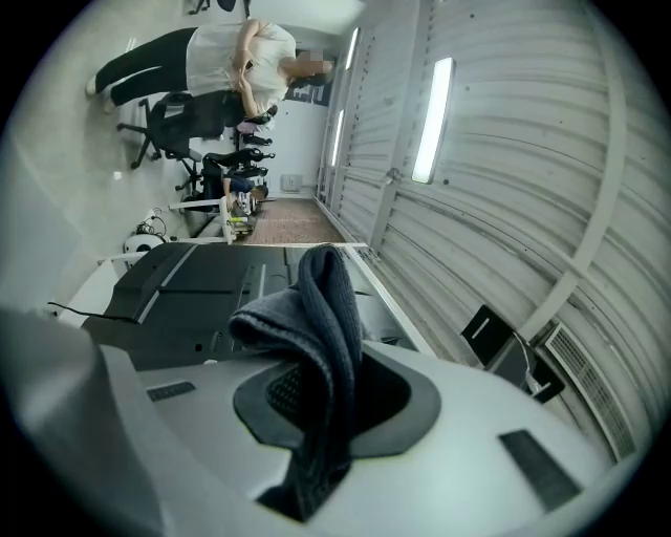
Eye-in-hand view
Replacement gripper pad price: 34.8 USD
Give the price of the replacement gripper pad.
34.8 USD
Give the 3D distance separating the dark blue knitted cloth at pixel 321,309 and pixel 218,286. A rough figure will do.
0.4 m.
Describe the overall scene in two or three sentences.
This is a wide-angle, sideways view of an indoor workspace with a pale floor and a white ribbed ceiling or wall. A dark, folded piece of fabric is close to the camera, above a light-coloured surface with a dark recess. Farther back, someone in a white top and dark trousers stands near black office chairs.
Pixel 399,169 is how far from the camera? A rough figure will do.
1.8 m.
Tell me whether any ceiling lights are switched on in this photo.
Yes, they are on.
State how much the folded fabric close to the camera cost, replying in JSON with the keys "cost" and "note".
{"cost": null, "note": "The photo does not show what the fabric cost."}
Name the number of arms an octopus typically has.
Eight
